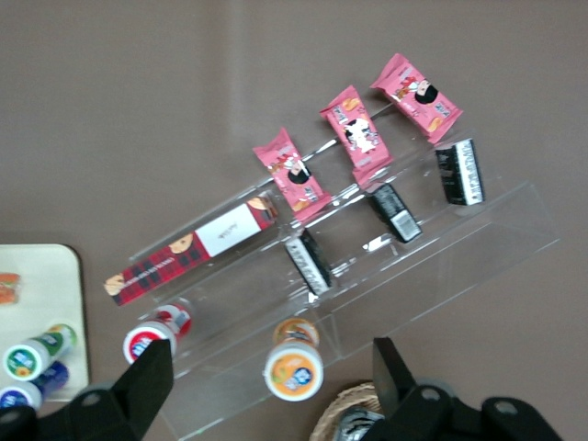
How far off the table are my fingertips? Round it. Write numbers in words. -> Sixteen inches
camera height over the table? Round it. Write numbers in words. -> Twenty-two inches
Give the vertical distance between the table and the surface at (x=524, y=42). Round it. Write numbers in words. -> Zero inches
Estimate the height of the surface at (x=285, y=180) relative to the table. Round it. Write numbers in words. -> Three inches
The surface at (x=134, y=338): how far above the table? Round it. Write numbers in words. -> Seven inches
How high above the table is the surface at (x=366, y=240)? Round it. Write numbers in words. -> Zero inches
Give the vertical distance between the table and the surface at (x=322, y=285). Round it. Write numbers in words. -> Six inches
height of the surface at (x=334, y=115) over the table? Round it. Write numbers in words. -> Three inches
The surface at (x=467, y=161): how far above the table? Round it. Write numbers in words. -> Six inches
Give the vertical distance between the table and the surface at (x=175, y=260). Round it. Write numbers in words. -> Four inches
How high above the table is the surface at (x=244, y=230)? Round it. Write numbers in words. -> Four inches
